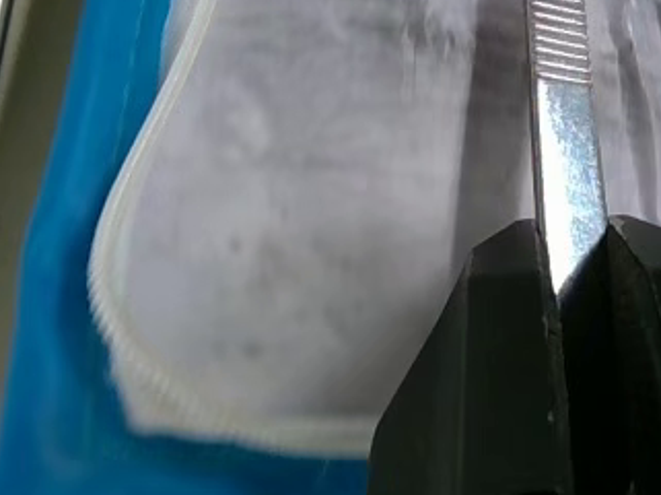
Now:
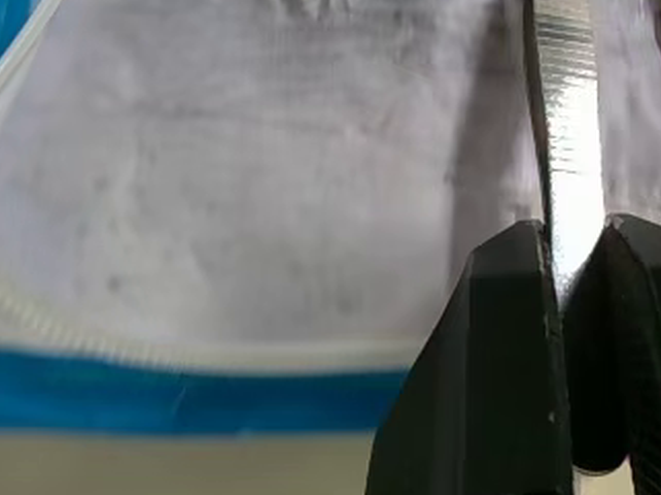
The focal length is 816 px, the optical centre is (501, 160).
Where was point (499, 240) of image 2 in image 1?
on the gripper
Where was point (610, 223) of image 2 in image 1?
on the gripper
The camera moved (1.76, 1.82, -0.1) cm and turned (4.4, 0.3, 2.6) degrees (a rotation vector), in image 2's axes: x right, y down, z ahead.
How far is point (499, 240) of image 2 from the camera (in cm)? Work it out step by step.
In image 1: it moves with the camera, so can't triangulate
Depth by eye ≈ 9.1 cm
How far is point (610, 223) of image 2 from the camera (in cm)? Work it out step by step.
In image 1: it moves with the camera, so can't triangulate
Depth by eye ≈ 9.8 cm
